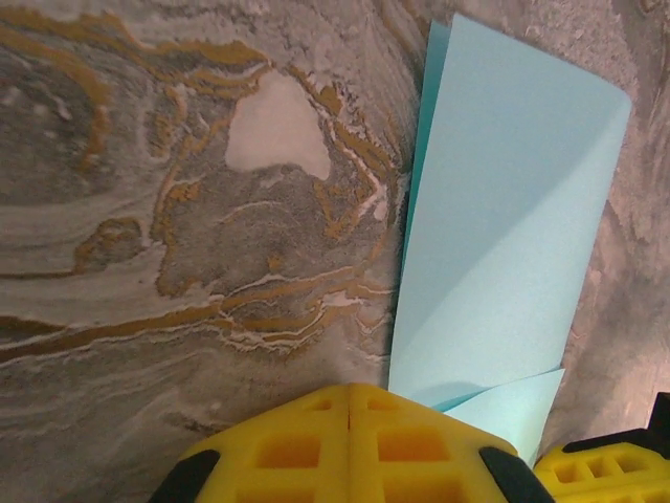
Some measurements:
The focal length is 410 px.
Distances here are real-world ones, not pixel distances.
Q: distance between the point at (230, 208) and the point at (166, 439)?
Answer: 42 mm
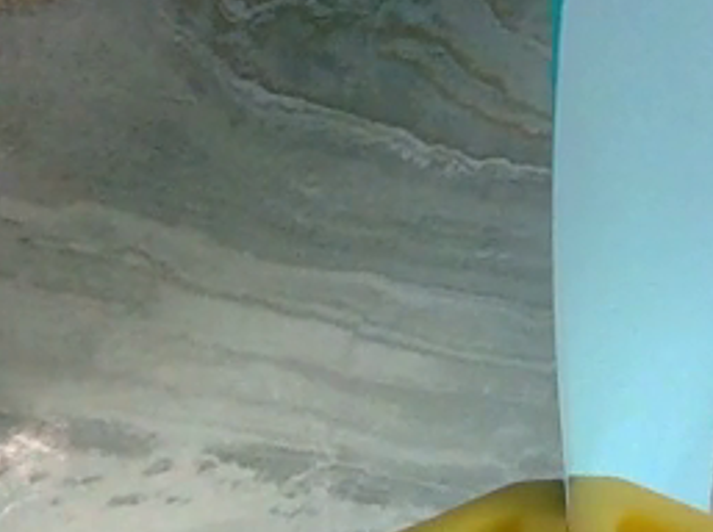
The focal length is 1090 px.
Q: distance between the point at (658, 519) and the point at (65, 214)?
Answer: 56 mm
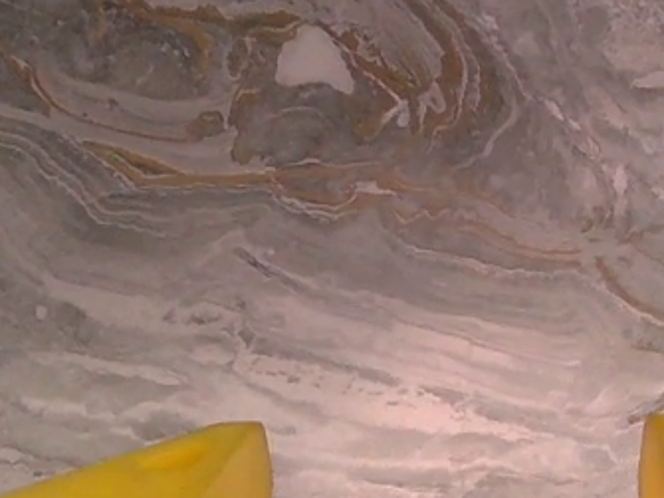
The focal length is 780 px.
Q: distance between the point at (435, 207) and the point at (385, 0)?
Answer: 60 mm
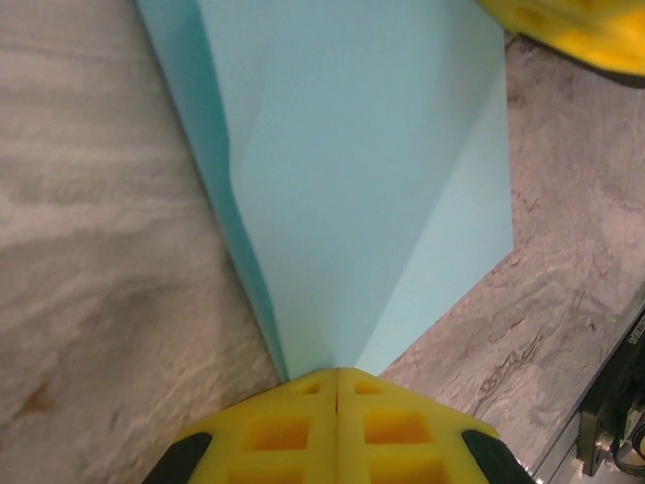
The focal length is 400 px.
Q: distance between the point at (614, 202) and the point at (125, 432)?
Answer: 242 mm
